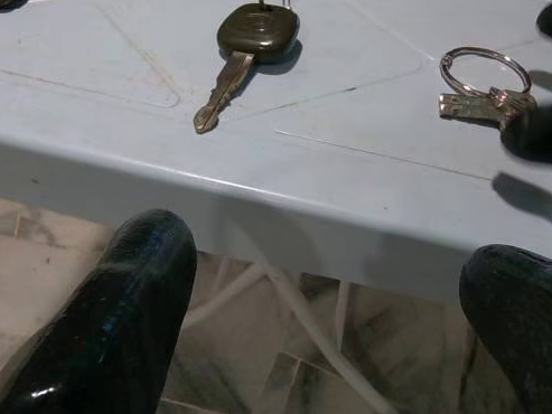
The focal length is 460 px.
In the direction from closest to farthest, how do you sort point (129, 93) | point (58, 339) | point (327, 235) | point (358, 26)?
1. point (58, 339)
2. point (327, 235)
3. point (129, 93)
4. point (358, 26)

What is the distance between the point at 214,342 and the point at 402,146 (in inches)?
30.48

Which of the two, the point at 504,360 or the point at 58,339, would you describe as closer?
the point at 58,339

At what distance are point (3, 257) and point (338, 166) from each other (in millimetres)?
985

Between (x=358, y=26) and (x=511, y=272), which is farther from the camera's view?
(x=358, y=26)

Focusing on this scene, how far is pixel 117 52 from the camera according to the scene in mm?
202

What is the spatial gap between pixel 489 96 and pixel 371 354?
29.87 inches

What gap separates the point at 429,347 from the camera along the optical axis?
876 millimetres

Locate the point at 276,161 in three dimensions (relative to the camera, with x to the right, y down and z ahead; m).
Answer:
(0.000, -0.016, 0.166)

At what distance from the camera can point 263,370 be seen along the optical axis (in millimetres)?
848

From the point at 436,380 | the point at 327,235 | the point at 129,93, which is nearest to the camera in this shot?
the point at 327,235

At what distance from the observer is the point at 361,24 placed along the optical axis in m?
0.226

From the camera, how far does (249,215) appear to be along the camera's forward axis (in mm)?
161

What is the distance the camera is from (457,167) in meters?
0.168

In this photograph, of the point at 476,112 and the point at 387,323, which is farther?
the point at 387,323

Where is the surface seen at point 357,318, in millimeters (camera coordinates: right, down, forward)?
(165, 226, 907)

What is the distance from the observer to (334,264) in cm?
16.5

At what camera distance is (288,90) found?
0.191 meters

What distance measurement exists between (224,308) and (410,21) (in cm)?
76.2

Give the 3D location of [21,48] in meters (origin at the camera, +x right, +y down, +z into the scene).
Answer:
(-0.106, -0.066, 0.201)

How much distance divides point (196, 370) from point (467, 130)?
77.9cm

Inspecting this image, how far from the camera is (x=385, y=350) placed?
2.853ft

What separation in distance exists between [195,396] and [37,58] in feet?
2.457
